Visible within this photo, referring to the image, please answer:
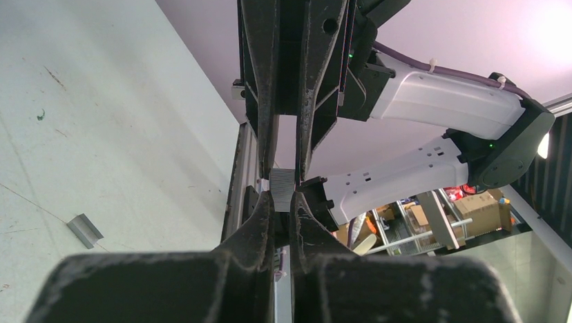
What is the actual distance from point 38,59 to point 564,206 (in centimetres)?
405.7

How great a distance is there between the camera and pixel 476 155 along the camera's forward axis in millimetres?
386

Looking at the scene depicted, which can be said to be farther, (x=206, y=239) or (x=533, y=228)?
(x=533, y=228)

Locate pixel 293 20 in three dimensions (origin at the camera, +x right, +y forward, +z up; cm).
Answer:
(0.4, 15.9, 7.6)

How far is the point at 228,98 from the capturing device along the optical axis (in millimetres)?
674

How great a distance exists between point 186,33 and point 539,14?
69.8 cm

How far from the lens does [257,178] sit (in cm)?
63.4

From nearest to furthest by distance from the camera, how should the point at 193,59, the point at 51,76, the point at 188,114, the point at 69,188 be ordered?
the point at 69,188 < the point at 51,76 < the point at 188,114 < the point at 193,59

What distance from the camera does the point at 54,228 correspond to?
217mm

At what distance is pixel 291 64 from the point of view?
6.21 inches

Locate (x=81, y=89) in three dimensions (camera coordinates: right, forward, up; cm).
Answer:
(-20.0, 28.8, 7.0)

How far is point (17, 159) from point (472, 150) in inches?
18.76

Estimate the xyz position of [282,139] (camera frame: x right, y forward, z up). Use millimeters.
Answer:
(-8, 794, 60)

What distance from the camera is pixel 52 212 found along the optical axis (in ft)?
0.720

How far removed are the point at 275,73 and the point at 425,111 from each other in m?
0.248

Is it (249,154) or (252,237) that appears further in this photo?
(249,154)

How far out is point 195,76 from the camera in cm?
54.6

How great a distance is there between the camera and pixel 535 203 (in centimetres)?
329.3

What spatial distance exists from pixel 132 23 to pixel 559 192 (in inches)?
155.23

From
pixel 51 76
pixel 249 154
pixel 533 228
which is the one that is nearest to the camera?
pixel 51 76

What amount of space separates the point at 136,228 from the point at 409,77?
0.315 metres

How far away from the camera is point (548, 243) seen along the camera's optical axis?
309.1 centimetres

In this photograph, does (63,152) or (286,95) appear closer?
(286,95)
